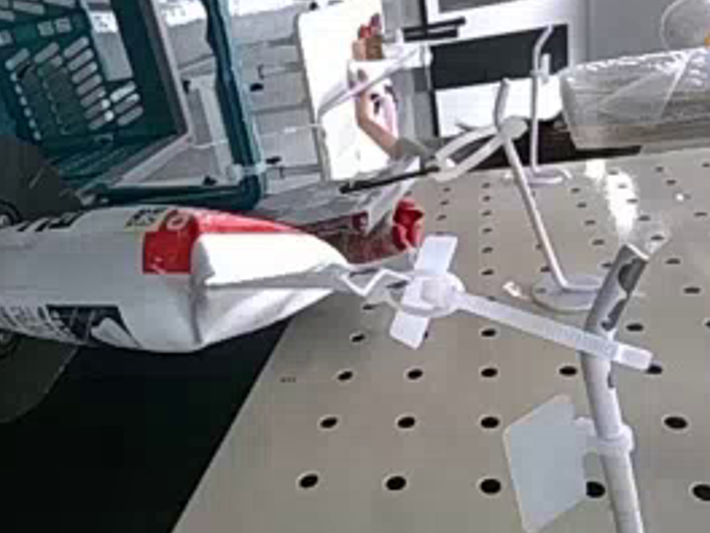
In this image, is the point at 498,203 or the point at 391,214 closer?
the point at 391,214

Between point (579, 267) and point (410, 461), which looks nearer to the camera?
point (410, 461)

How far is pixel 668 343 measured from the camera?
0.753ft

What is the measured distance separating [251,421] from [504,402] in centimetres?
9.6

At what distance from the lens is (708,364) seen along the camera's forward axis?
21.4 cm

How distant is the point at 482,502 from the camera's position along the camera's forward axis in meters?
0.18

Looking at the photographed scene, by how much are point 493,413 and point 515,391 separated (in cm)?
1.5

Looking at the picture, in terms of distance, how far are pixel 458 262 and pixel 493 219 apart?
63 millimetres

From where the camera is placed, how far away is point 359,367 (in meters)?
0.25

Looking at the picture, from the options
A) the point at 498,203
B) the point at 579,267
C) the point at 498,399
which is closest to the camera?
the point at 498,399

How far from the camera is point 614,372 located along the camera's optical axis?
219 mm

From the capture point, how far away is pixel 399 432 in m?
0.21

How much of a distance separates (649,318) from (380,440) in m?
0.13

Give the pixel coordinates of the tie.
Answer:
[525, 324]

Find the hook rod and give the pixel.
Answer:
[609,418]

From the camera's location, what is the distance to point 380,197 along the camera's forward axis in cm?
24.0

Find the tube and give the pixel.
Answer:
[162,281]

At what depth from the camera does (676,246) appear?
0.30 metres

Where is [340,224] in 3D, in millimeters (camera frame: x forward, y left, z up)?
(237, 6, 17)

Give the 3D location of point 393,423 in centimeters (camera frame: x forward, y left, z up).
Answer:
(21.3, -1.4, -5.7)
